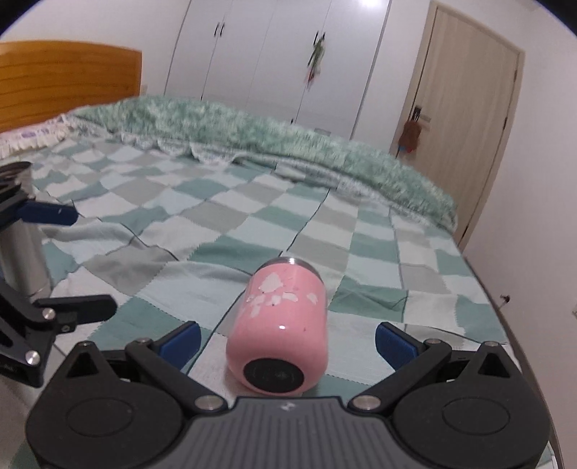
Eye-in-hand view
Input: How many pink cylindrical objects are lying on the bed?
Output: There is one pink cylindrical object lying on the bed.
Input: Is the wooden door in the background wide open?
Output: No, the wooden door is closed.
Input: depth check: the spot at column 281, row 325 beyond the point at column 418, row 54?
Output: No.
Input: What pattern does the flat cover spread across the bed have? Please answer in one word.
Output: Checkered
